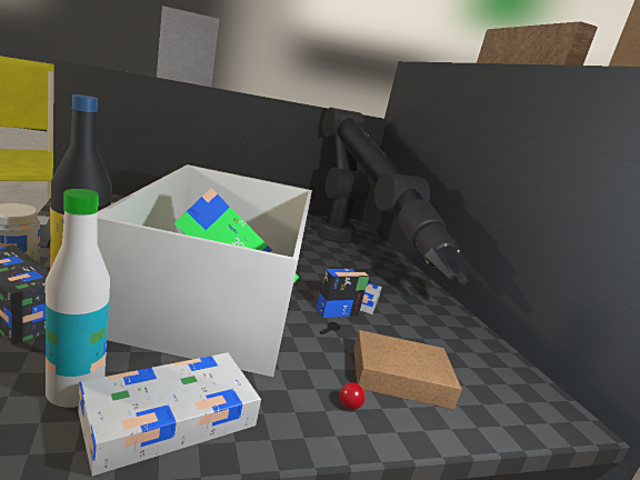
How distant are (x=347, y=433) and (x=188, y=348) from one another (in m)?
0.23

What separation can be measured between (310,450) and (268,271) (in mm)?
203

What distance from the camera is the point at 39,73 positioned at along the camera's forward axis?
1.80 m

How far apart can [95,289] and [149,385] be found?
120 mm

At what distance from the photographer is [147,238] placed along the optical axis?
516 mm

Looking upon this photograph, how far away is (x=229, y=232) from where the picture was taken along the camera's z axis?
25.48 inches

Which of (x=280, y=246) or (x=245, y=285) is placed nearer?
(x=245, y=285)

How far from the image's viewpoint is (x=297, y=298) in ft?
2.62

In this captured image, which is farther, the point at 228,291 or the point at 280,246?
the point at 280,246

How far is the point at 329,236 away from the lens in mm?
1130

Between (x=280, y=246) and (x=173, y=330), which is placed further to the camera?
(x=280, y=246)

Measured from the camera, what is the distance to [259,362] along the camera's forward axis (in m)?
0.57

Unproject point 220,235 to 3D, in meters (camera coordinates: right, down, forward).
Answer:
(-0.150, -0.007, 0.643)

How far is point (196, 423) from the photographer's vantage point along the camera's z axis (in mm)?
435

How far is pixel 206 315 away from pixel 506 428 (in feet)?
1.36

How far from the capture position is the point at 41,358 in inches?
19.93

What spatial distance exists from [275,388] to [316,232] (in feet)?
2.14

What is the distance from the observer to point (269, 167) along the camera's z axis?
1.22m

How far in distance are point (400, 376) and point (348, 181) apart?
602mm

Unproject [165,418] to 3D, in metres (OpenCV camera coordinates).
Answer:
(-0.153, 0.175, 0.419)

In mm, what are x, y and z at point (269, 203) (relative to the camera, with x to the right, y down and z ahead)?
(-105, -74, 884)
